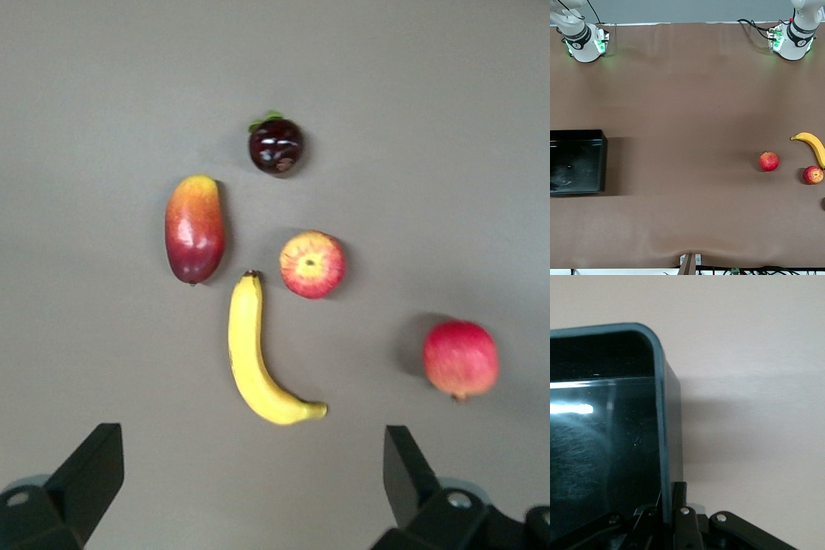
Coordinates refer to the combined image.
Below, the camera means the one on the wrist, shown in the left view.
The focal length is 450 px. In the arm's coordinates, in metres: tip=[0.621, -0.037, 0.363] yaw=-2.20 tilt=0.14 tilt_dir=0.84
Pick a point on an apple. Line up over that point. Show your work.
Apple: pixel (312, 264)
Spot straight below the gripper: (315, 309)
Error right in the picture ≈ 0.002 m
Error up in the picture ≈ 0.056 m
Picture right, in the arm's axes = (cos(yaw), sin(yaw)) = (cos(-2.20), sin(-2.20)) = (-0.589, -0.808)
Picture up, in the arm's axes = (-sin(yaw), cos(yaw)) = (0.808, -0.589)
Move = error right × picture right + error up × picture up = 0.002 × (-0.589, -0.808) + 0.056 × (0.808, -0.589) = (0.044, -0.035) m
New position = tip + move = (0.621, -0.037) + (0.044, -0.035) = (0.665, -0.072) m
Length of the move = √(0.044² + (-0.035)²) = 0.056 m
Lined up to begin with (within 0.02 m)? 0.056 ≥ 0.02, so no
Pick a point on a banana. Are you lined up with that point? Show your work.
Banana: pixel (256, 367)
Spot straight below the gripper: (315, 309)
Error right in the picture ≈ -0.067 m
Error up in the picture ≈ -0.062 m
Picture right, in the arm's axes = (cos(yaw), sin(yaw)) = (cos(-2.20), sin(-2.20)) = (-0.589, -0.808)
Picture up, in the arm's axes = (-sin(yaw), cos(yaw)) = (0.808, -0.589)
Move = error right × picture right + error up × picture up = -0.067 × (-0.589, -0.808) + (-0.062) × (0.808, -0.589) = (-0.011, 0.091) m
New position = tip + move = (0.621, -0.037) + (-0.011, 0.091) = (0.610, 0.054) m
Length of the move = √((-0.011)² + 0.091²) = 0.092 m
Lined up (within 0.02 m)? 0.092 ≥ 0.02, so no
